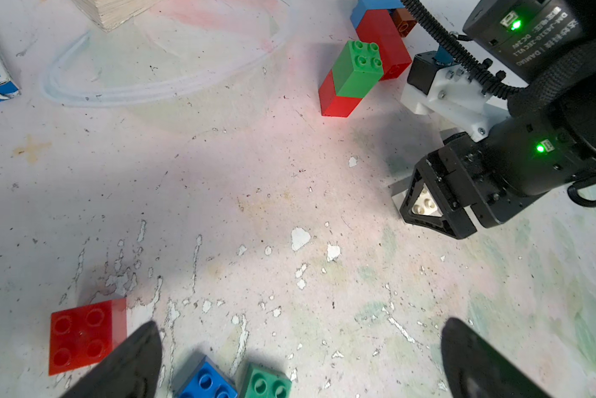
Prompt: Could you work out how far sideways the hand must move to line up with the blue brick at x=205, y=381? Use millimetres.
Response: Left by 66 millimetres.

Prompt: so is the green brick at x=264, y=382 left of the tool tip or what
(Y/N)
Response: Y.

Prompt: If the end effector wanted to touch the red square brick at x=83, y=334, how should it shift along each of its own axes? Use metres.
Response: Left by 0.131 metres / down by 0.076 metres / forward by 0.047 metres.

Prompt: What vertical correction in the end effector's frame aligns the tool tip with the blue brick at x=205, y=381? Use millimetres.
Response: Down by 129 millimetres.

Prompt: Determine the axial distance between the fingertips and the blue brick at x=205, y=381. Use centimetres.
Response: 5.1 centimetres.

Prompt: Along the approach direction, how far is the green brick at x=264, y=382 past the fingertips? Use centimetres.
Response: 5.4 centimetres.

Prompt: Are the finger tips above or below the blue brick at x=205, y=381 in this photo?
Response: Above.

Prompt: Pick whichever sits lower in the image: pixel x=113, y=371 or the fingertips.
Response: Pixel x=113, y=371.

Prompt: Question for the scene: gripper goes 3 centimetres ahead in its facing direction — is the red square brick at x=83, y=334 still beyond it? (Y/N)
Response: Y.

